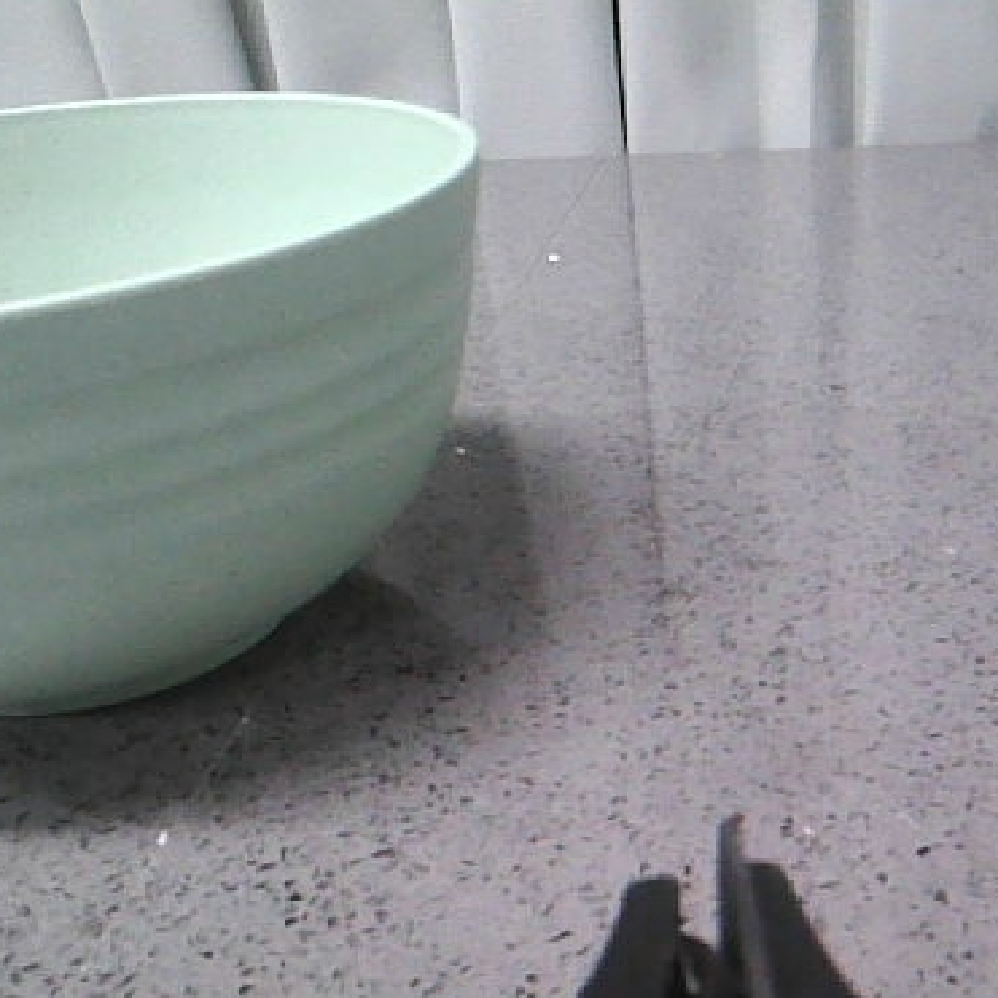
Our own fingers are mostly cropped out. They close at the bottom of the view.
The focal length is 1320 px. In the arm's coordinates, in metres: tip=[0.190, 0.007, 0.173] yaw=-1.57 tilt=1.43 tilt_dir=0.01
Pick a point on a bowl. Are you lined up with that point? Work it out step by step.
Bowl: pixel (146, 334)
Going straight down, the gripper lands: below the picture
Error right in the picture ≈ -0.081 m
Error up in the picture ≈ 0.108 m
Picture right, in the arm's axes = (cos(yaw), sin(yaw)) = (cos(-1.57), sin(-1.57)) = (0.001, -1.000)
Picture up, in the arm's axes = (-sin(yaw), cos(yaw)) = (1.000, 0.001)
Move = error right × picture right + error up × picture up = -0.081 × (0.001, -1.000) + 0.108 × (1.000, 0.001) = (0.108, 0.081) m
New position = tip + move = (0.190, 0.007) + (0.108, 0.081) = (0.298, 0.088) m
Distance to move = √(0.108² + 0.081²) = 0.135 m
Lined up (within 0.02 m)? 0.135 ≥ 0.02, so no
